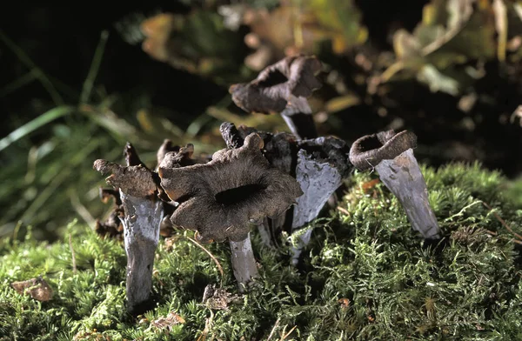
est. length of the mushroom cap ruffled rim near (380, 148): 27 millimetres
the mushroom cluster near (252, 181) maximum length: 136 millimetres
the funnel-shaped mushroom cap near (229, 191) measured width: 48 millimetres
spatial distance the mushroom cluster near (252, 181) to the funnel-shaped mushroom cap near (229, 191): 11 millimetres
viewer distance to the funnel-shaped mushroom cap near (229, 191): 306 millimetres
